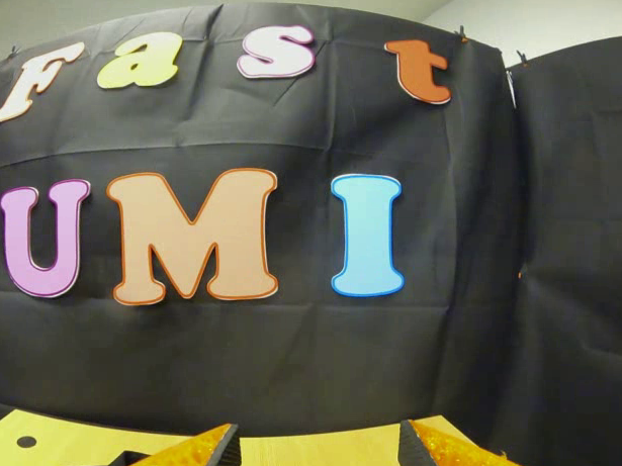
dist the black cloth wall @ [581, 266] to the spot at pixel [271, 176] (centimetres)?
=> The estimated distance from the spot at pixel [271, 176] to the black cloth wall @ [581, 266] is 75.9 cm.
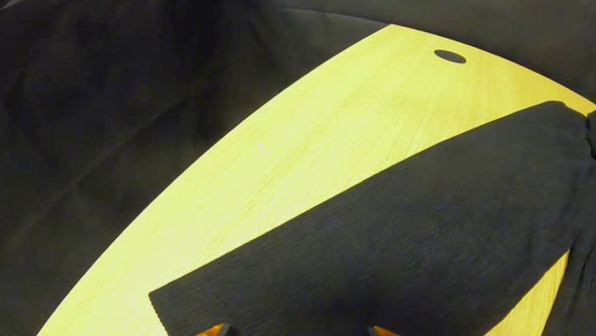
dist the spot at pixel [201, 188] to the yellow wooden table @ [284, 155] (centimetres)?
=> The estimated distance from the yellow wooden table @ [284, 155] to the spot at pixel [201, 188] is 6.7 cm.
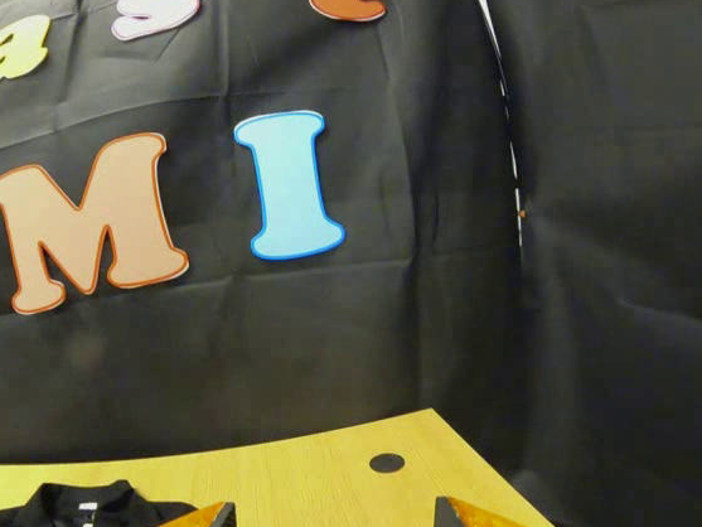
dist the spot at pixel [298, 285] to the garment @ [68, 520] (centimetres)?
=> The estimated distance from the garment @ [68, 520] to the spot at pixel [298, 285] is 56.2 cm.
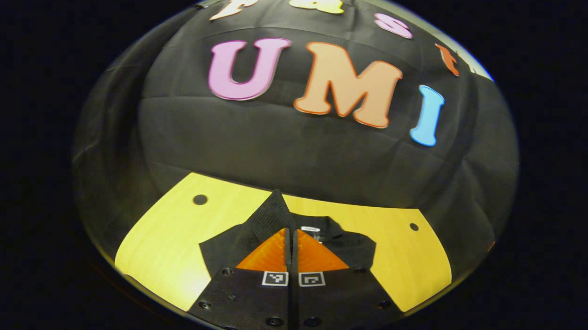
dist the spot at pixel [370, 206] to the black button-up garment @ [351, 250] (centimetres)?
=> The estimated distance from the black button-up garment @ [351, 250] to the spot at pixel [370, 206] is 33.7 cm.
